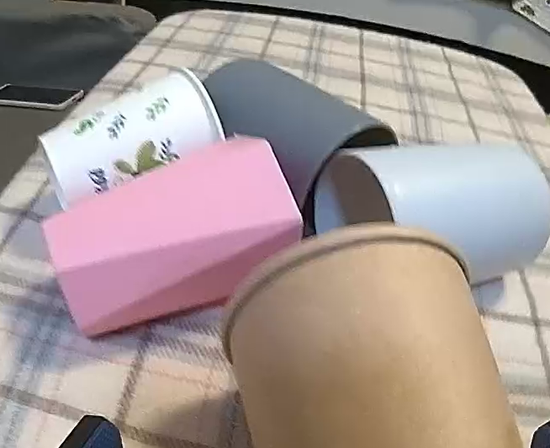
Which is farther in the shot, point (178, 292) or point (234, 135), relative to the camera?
point (234, 135)

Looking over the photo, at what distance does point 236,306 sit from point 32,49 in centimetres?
79.8

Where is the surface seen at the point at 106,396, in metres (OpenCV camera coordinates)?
(-0.068, 0.066, 0.189)

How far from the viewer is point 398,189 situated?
0.642 feet

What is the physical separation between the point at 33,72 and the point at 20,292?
692 mm

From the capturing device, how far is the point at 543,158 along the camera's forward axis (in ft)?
1.236

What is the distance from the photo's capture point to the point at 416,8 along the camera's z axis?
1348 mm

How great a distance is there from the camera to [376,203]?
0.203 metres

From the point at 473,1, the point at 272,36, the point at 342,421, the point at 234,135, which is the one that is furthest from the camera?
the point at 473,1

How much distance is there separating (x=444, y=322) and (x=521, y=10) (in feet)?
4.864

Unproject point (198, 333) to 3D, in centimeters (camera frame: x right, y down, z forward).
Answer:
(-3.3, 4.6, 21.7)

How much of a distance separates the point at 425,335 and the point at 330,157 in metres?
0.116

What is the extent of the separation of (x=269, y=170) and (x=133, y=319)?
0.080 metres

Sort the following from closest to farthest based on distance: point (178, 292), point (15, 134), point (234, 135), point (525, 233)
1. point (178, 292)
2. point (525, 233)
3. point (234, 135)
4. point (15, 134)

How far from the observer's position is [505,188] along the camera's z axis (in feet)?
0.715

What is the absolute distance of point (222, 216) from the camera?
0.197 metres

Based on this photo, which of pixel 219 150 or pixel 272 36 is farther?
pixel 272 36

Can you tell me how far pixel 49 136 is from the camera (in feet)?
0.759

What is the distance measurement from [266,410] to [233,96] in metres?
0.174

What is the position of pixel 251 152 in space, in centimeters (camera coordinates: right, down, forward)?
(-1.0, -2.9, 20.9)

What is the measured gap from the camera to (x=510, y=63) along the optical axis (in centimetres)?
160.5

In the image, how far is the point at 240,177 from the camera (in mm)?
203

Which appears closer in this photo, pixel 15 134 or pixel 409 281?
pixel 409 281
